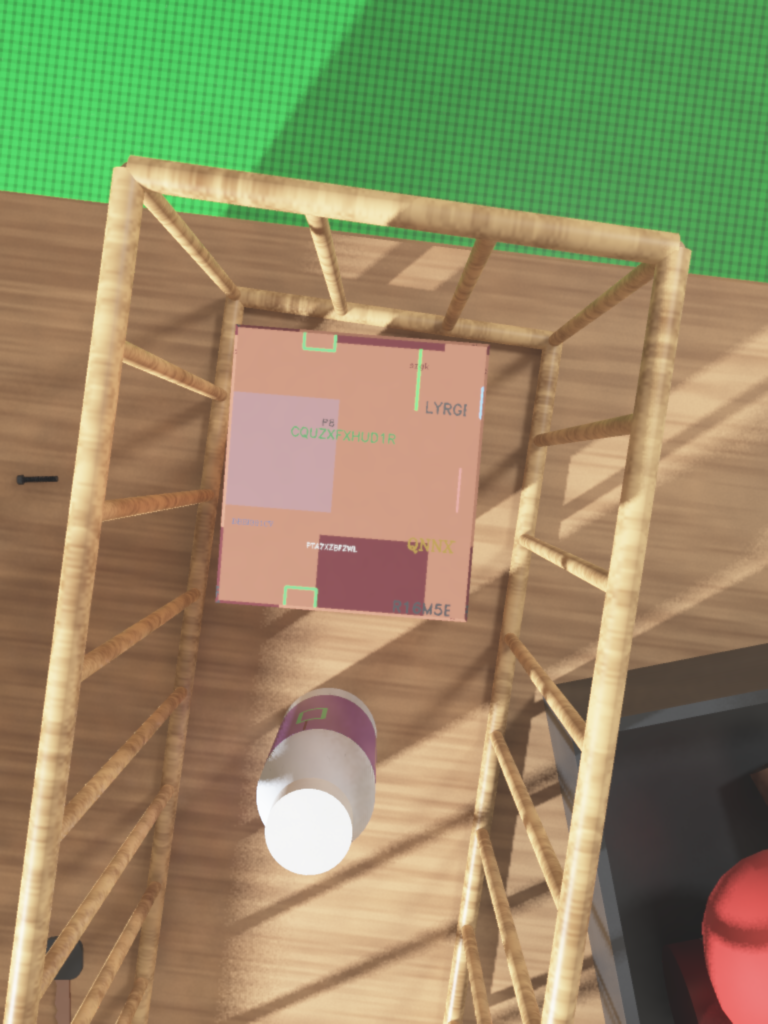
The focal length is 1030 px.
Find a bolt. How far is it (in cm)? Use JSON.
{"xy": [35, 479], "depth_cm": 47.4}
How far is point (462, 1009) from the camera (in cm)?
48.0
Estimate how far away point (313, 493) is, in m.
0.253
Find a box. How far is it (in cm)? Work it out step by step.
Position in the image: (352, 473)
Edges: (340, 611), (362, 334)
Size in the image = sqrt((362 - 340)^2 + (611 - 334)^2) = 278 px
Physical size: about 6.8 cm
Depth = focal length * physical size / size in the image = 1030 * 6.8 / 278 = 25.2 cm
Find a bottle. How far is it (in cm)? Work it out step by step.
Position in the image: (319, 780)
Edges: (259, 779), (375, 783)
Size in the image = sqrt((375 - 259)^2 + (783 - 779)^2) = 116 px
Physical size: about 4.4 cm
Depth = focal length * physical size / size in the image = 1030 * 4.4 / 116 = 39.1 cm
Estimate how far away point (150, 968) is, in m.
0.478
